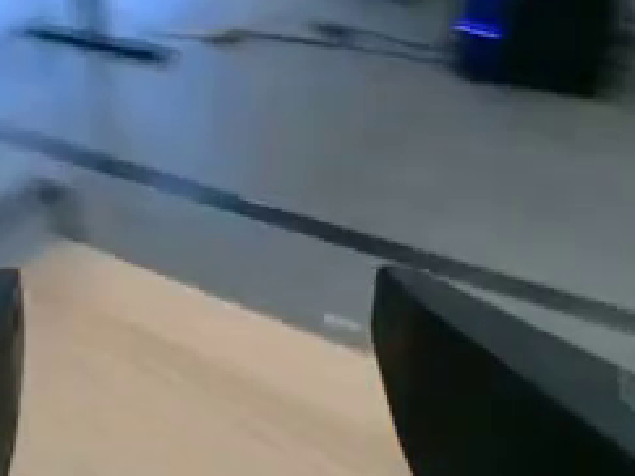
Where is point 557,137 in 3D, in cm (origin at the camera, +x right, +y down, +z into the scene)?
(63.2, -28.0, 247.3)

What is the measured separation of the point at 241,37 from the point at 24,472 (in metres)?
2.997

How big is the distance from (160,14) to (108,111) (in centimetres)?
85.5

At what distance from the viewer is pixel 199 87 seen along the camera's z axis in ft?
9.292

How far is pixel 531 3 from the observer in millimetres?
2590

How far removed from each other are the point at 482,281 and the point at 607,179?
538 millimetres

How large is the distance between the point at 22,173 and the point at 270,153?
0.730m

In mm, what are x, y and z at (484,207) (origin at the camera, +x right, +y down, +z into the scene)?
(393, -80, 2209)

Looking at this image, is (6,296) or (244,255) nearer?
(6,296)

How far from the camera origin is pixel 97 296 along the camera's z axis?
36.4 centimetres

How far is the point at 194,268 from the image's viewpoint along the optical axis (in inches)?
79.44

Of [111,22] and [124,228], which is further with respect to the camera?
[111,22]

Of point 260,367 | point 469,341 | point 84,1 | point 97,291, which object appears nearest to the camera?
point 469,341

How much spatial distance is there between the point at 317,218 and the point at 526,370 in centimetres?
208.8

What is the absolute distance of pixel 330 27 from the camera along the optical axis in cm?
319.8

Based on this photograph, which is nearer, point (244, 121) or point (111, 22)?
point (244, 121)

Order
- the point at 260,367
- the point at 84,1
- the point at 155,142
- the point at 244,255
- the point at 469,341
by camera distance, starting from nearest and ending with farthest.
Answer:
1. the point at 469,341
2. the point at 260,367
3. the point at 244,255
4. the point at 155,142
5. the point at 84,1

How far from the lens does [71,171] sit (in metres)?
2.386

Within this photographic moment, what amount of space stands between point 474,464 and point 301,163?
233.2cm

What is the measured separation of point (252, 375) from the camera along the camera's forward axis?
12.86 inches

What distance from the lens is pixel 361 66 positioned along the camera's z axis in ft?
9.532

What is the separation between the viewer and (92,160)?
8.013 ft

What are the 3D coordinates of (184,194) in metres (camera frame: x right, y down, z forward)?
(-0.361, -0.116, 2.278)
